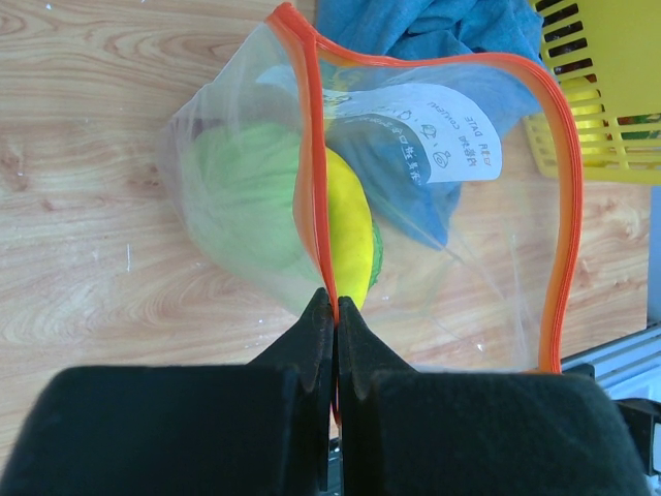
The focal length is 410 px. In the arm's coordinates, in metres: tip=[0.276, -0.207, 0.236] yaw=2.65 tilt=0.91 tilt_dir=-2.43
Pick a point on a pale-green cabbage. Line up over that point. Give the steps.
Pale-green cabbage: at (243, 196)
Going straight down, the gripper lands at: (229, 260)
Offset right in the image ≈ -0.015 m, ignoring height (the point only appears right of the landing spot because of the viewpoint)
Offset up in the image ≈ 0.044 m
Image right, in the arm's axes = (cos(yaw), sin(yaw)) = (cos(2.65), sin(2.65)) = (-0.882, 0.472)
Image up, in the arm's axes = (-sin(yaw), cos(yaw)) = (-0.472, -0.882)
Move = offset right × image right + offset up × image up = -0.015 × (-0.882, 0.472) + 0.044 × (-0.472, -0.882) = (-0.008, -0.046) m
Goal = tip + move = (0.276, -0.207) + (-0.008, -0.046) = (0.268, -0.253) m
Length of the move = √((-0.008)² + (-0.046)²) = 0.047 m
Lined up to begin with (within 0.02 m)? 0.047 ≥ 0.02, so no
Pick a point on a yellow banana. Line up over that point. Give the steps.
Yellow banana: at (349, 222)
Going straight down, the gripper lands at: (229, 260)
Offset right in the image ≈ 0.057 m
Offset up in the image ≈ 0.033 m
Image right, in the arm's axes = (cos(yaw), sin(yaw)) = (cos(2.65), sin(2.65)) = (-0.882, 0.472)
Image up, in the arm's axes = (-sin(yaw), cos(yaw)) = (-0.472, -0.882)
Move = offset right × image right + offset up × image up = 0.057 × (-0.882, 0.472) + 0.033 × (-0.472, -0.882) = (-0.066, -0.002) m
Goal = tip + move = (0.276, -0.207) + (-0.066, -0.002) = (0.210, -0.209) m
Length of the move = √((-0.066)² + (-0.002)²) = 0.066 m
Lined up to begin with (within 0.02 m)? 0.066 ≥ 0.02, so no
